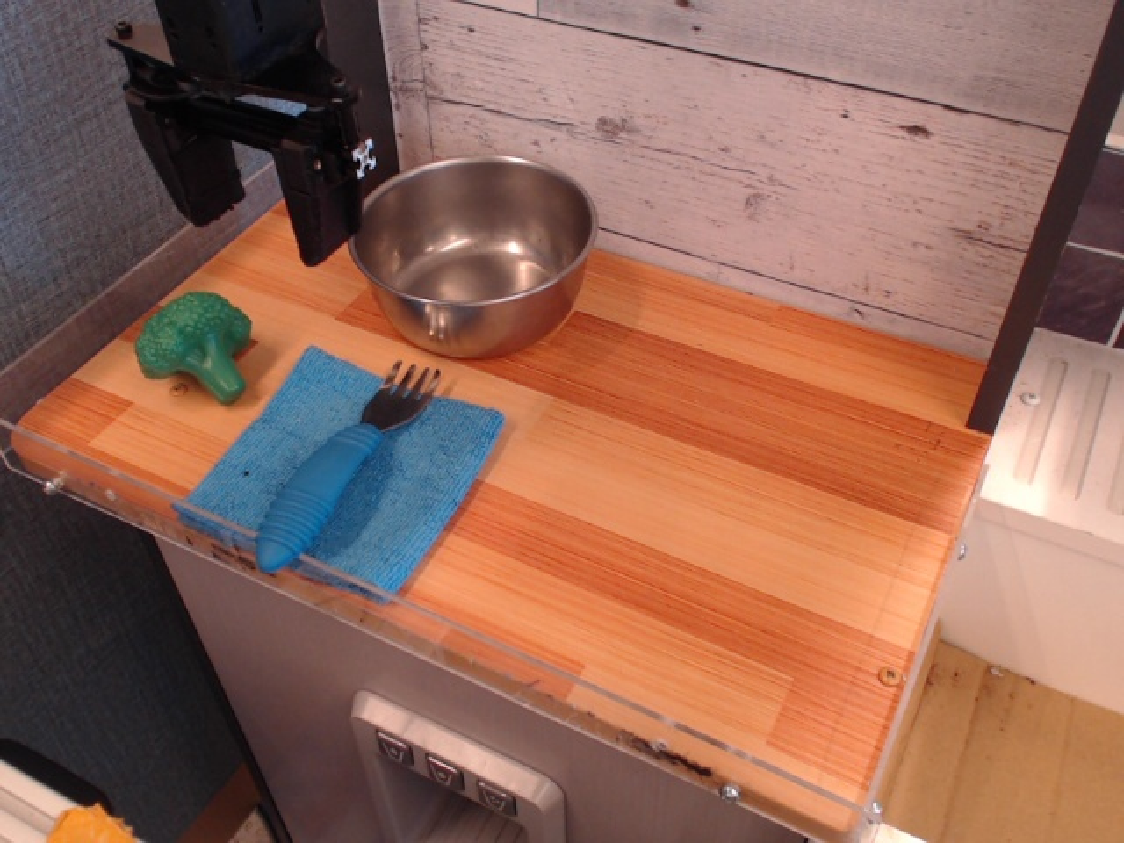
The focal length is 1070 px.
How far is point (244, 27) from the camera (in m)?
0.330
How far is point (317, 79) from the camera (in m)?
0.335
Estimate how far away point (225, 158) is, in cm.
39.7
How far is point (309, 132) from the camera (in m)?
0.340
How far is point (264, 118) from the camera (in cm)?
35.6
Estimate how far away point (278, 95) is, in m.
0.332
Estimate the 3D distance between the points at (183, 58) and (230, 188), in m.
0.070
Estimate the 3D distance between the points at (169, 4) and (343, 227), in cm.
9.0
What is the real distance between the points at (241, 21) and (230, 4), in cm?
0.7
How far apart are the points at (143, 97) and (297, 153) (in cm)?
6.9
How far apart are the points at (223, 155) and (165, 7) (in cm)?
7.3
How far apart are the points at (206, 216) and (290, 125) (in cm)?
6.7
